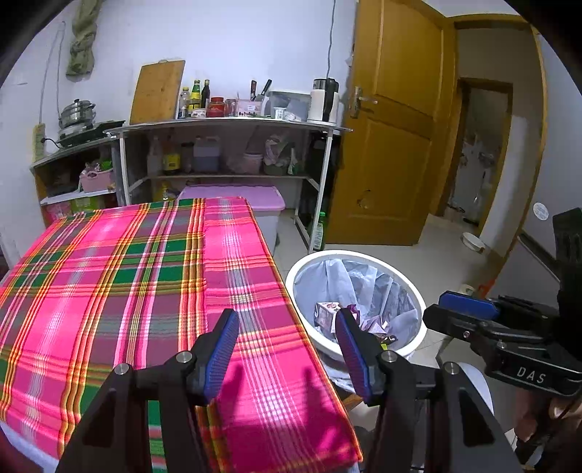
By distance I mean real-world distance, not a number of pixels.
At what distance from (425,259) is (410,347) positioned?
145.5 cm

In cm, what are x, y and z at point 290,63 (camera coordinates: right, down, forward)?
(1.0, -121.7, 103.4)

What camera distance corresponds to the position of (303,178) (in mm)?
1421

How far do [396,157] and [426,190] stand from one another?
1.301 feet

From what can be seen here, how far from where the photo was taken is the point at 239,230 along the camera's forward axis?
409 millimetres

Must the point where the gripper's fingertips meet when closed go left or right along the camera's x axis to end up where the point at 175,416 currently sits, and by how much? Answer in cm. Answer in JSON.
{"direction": "left", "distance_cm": 3.2}

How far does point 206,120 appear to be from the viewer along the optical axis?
2.612 feet

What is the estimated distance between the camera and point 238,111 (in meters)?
1.08

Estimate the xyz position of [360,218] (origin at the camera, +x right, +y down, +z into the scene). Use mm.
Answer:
(459, -226, 1362)

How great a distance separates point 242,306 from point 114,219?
0.41 m

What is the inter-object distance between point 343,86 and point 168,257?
1512 millimetres

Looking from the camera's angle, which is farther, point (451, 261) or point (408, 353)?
point (451, 261)

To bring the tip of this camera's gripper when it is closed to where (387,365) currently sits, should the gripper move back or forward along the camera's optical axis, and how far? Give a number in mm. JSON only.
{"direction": "back", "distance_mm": 60}

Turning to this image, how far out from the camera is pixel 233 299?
264mm

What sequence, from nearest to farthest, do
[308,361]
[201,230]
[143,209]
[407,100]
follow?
1. [308,361]
2. [201,230]
3. [143,209]
4. [407,100]

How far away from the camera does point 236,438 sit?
12.8cm

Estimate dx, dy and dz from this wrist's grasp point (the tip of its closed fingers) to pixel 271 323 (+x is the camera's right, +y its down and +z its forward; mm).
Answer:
(-18, 42, 109)

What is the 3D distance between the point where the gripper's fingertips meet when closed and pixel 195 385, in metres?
0.07

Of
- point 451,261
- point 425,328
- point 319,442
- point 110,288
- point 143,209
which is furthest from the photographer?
point 451,261

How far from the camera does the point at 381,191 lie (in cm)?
128.8

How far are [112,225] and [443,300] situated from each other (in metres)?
0.58

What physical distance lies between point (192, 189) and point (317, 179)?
71.3 centimetres

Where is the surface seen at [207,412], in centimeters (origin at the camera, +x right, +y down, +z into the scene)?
(-6.8, 13.1, 14.3)

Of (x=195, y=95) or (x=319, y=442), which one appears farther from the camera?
(x=195, y=95)

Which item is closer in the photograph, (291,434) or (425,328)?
(291,434)

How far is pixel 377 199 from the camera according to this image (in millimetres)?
1312

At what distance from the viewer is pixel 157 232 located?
0.37m
